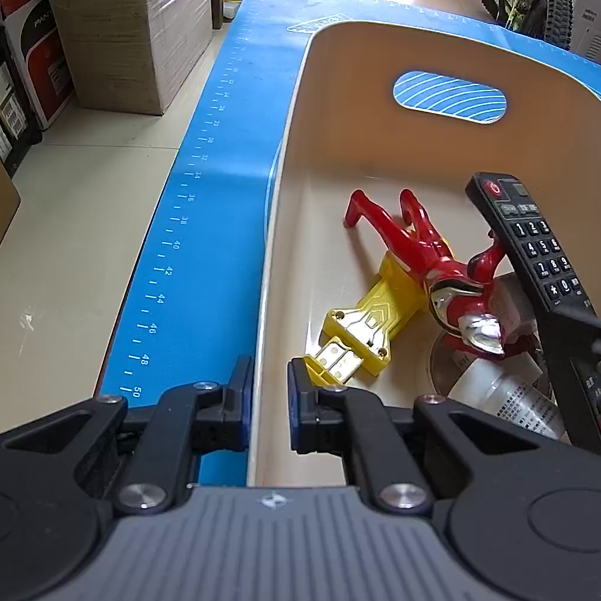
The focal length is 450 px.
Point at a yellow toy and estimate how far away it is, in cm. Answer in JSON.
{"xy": [358, 334], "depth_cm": 23.0}
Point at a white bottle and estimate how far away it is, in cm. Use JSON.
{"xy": [484, 385], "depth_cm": 18.6}
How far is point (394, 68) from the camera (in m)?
0.26
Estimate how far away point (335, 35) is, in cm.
23.2
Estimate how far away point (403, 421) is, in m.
0.09
